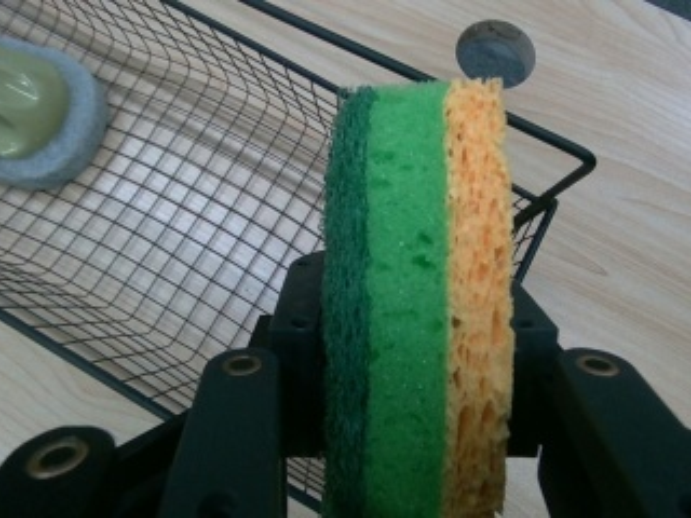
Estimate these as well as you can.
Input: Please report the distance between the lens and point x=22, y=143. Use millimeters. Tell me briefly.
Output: 242 mm or so.
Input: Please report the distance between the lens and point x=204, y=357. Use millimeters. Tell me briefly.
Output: 244 mm or so.
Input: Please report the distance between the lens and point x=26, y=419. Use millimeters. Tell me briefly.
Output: 239 mm or so.
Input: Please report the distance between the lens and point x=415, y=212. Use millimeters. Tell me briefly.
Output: 65 mm or so.
